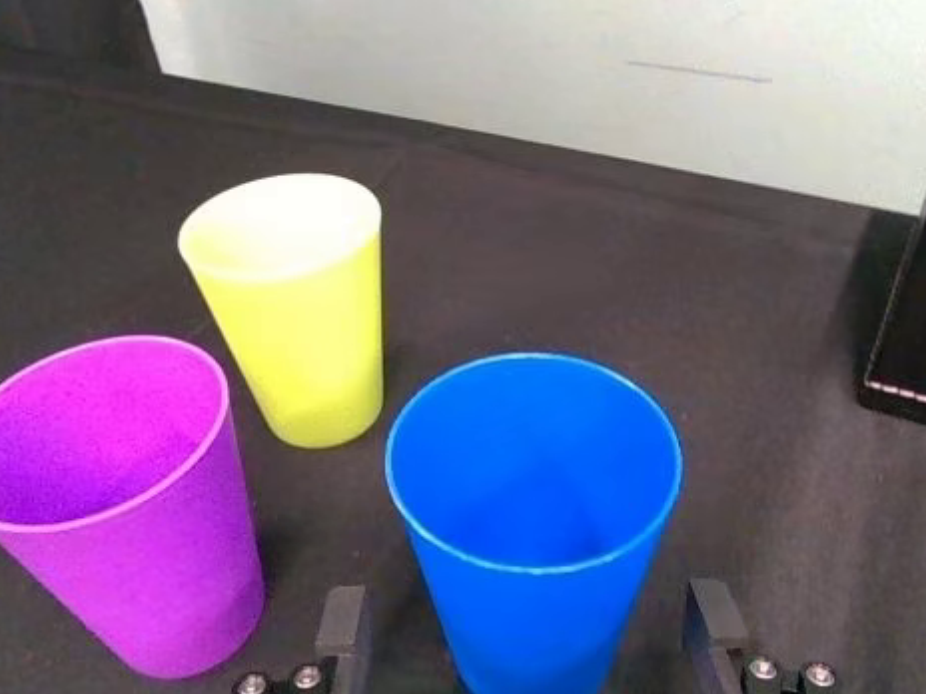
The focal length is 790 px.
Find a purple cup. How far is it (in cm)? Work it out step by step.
Position in the image: (98, 467)
Edge pixels: (20, 373), (263, 598)
Size in the image = √((263 − 20)² + (598 − 373)²) = 331 px
Actual size ≈ 9.0 cm
Distance = focal length × actual size / size in the image = 790 × 9.0 / 331 = 21.5 cm
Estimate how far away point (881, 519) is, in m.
0.25
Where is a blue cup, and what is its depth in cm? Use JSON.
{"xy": [533, 467], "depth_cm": 21.1}
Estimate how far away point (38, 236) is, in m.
0.41
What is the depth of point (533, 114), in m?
0.75
